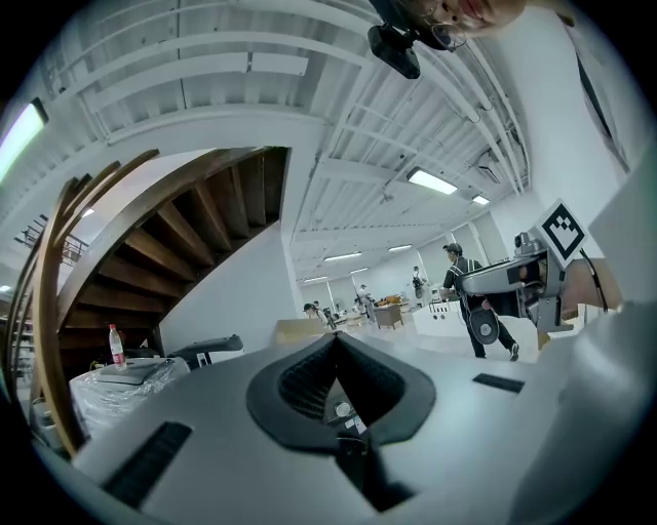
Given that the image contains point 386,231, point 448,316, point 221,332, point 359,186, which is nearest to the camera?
point 221,332

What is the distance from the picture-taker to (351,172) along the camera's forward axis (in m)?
1.493

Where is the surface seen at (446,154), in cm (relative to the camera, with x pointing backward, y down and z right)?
(-160.1, -147.4, 160.5)

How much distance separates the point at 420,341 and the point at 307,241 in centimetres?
342.4

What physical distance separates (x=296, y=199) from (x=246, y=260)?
3.256 feet

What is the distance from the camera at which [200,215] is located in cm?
97.6

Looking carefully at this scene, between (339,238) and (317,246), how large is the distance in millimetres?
791

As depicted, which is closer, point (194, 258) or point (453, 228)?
point (194, 258)

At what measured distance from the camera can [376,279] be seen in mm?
6144

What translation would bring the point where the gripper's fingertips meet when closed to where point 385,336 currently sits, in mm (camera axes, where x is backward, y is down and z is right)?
(-4011, 2198, 1603)

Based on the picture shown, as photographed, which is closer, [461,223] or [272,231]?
[272,231]

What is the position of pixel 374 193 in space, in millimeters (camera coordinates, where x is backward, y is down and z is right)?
(-2332, -1080, 705)

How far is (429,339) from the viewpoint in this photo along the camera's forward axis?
2988 mm

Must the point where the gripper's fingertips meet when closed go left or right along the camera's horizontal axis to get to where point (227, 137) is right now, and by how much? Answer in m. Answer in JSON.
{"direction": "left", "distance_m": 0.666}

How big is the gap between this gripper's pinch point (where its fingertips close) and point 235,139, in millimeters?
1237

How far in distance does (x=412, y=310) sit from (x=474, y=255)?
302.9 centimetres

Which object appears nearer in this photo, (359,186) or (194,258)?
(194,258)

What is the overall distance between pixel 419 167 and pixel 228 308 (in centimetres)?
269.5

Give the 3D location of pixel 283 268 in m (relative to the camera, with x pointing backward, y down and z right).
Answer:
(-2.060, 0.110, -0.634)

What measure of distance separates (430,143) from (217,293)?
10.309ft

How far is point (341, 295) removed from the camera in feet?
20.258

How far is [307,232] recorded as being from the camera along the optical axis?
9.952 feet

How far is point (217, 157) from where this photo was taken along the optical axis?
2.464 feet

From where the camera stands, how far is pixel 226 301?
1.608 meters

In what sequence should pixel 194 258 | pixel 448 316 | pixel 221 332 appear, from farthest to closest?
pixel 448 316 → pixel 221 332 → pixel 194 258

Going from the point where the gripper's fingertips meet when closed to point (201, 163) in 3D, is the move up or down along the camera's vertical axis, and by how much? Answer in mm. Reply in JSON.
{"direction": "up", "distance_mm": 654}

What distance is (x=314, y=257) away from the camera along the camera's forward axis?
4723 mm
